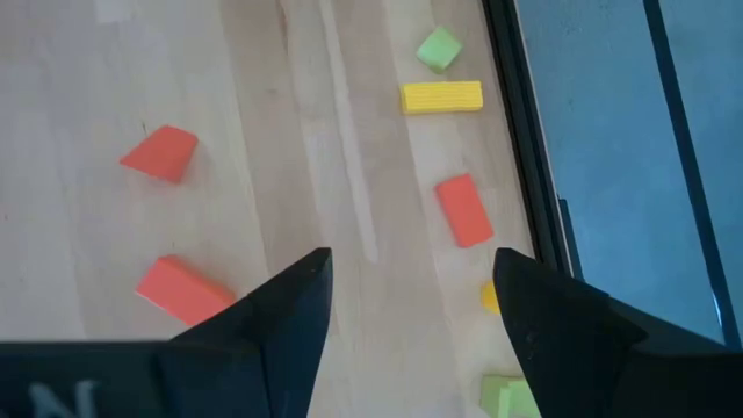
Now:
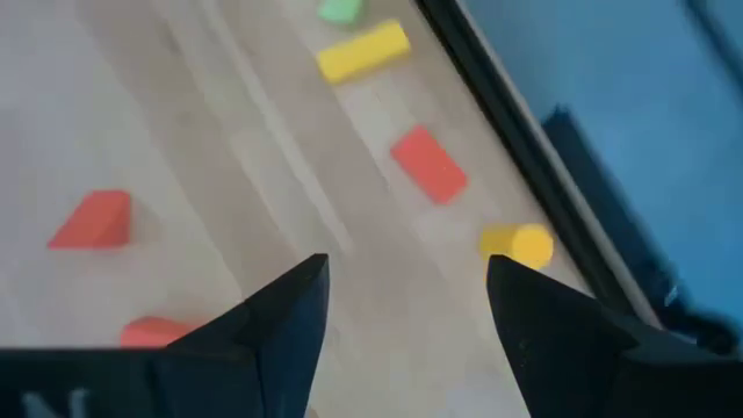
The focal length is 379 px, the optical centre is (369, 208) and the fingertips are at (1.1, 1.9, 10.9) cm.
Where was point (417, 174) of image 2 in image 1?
[452, 215]
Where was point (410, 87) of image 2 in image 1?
[469, 139]
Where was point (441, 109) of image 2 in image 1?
[489, 168]
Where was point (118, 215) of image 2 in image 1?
[183, 155]
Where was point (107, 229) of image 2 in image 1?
[169, 165]
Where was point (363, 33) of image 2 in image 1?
[449, 80]
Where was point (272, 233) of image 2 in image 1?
[311, 220]
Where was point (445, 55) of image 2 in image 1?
[505, 124]
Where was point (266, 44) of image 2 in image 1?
[363, 56]
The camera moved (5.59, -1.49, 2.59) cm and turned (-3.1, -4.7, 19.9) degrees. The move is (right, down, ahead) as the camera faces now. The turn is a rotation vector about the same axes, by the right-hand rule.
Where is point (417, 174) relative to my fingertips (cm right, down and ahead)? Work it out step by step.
In image 1: (452, 215)
Lens distortion: small
With the camera's turn undone = (452, 215) rotated by (3.1, 4.7, -19.9) degrees = (479, 160)
Parallax in x = 479 - 417 = 62 px
Pixels from centre = 479 - 369 = 110 px
Depth = (focal length · move right - pixels from centre · move ahead) / parallax = (379 · 5.59 - 110 · 2.59) / 62 = (2118.61 - 284.9) / 62 = 1833.71 / 62 = 29.6 cm
Right of the camera = (x - centre x) · depth / focal length = (417 - 369) · 29.6 / 379 = 3.7 cm
Down from the camera = (y - centre y) · depth / focal length = (174 - 208) · 29.6 / 379 = -2.7 cm
From the fingertips = (right, down, depth) - fingertips = (3.7, -2.7, 29.6) - (1.1, 1.9, 10.9) = (2.6, -4.6, 18.7) cm
If I closed now, would that point be between the fingertips? no
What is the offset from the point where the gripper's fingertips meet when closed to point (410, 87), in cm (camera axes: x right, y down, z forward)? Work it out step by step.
In image 1: (469, 139)
Lens distortion: small
With the camera's turn undone = (469, 139) rotated by (3.1, 4.7, -19.9) degrees = (470, 79)
Parallax in x = 470 - 410 = 60 px
Pixels from centre = 470 - 369 = 101 px
Depth = (focal length · move right - pixels from centre · move ahead) / parallax = (379 · 5.59 - 101 · 2.59) / 60 = (2118.61 - 261.59) / 60 = 1857.02 / 60 = 31.0 cm
Right of the camera = (x - centre x) · depth / focal length = (410 - 369) · 31.0 / 379 = 3.4 cm
Down from the camera = (y - centre y) · depth / focal length = (87 - 208) · 31.0 / 379 = -9.9 cm
From the fingertips = (right, down, depth) - fingertips = (3.4, -9.9, 31.0) - (1.1, 1.9, 10.9) = (2.3, -11.8, 20.1) cm
If I closed now, would that point be between the fingertips? no
